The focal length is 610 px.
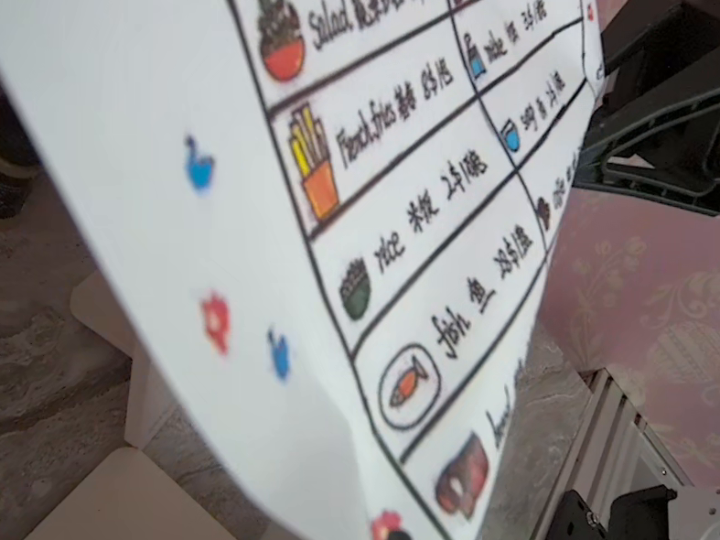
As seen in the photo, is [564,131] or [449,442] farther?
[564,131]

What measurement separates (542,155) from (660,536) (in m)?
0.448

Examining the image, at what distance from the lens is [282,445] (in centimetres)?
8.6

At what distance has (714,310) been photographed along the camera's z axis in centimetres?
74.9

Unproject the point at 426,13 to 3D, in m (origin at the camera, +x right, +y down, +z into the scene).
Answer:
(0.014, -0.051, 0.127)

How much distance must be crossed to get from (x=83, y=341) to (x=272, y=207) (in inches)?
16.13

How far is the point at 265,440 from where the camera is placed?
8.3 centimetres

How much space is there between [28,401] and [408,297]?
37.9 centimetres

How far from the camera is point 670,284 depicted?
76.4cm

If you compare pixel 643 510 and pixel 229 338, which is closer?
pixel 229 338

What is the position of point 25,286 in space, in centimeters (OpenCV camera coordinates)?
(-23.4, 0.9, 44.3)

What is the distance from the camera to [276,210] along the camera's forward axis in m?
0.088

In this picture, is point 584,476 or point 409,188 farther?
point 584,476

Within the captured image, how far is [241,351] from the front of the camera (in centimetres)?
8.1

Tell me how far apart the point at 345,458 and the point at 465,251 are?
0.185ft

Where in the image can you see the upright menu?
[174,54]

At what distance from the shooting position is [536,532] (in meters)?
0.633

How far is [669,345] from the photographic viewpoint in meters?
0.796
